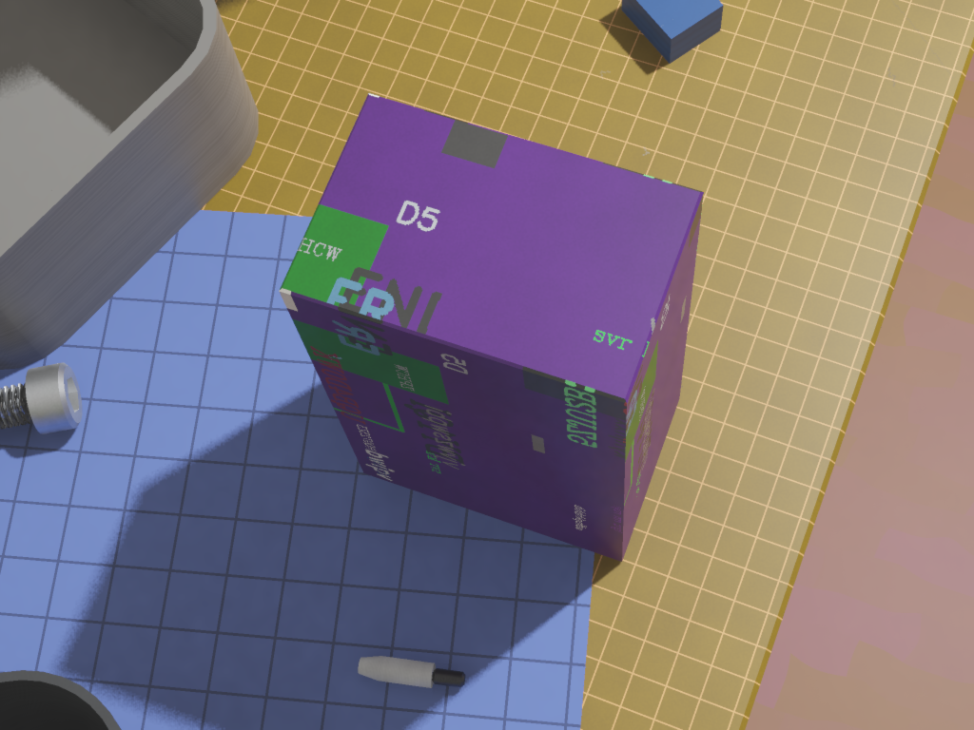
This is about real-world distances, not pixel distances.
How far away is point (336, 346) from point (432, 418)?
0.151ft

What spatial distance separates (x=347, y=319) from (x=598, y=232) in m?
0.072

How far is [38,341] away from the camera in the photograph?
0.603 metres

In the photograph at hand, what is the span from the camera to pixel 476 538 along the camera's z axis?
22.69 inches

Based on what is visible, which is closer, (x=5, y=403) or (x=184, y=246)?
(x=5, y=403)

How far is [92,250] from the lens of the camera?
23.24 inches

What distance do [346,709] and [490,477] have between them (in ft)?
0.327

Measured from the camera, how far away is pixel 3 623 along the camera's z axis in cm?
57.7

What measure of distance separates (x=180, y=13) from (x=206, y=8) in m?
0.050

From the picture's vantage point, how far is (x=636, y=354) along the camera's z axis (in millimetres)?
421

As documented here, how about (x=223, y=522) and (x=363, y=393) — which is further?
(x=223, y=522)

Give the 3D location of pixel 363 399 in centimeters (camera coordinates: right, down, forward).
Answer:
(-3.8, 1.1, 50.1)

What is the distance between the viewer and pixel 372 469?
0.577m

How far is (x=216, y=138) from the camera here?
1.998 ft

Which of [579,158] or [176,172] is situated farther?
[176,172]

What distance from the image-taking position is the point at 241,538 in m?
0.582

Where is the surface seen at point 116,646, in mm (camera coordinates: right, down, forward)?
(-131, 100, 571)
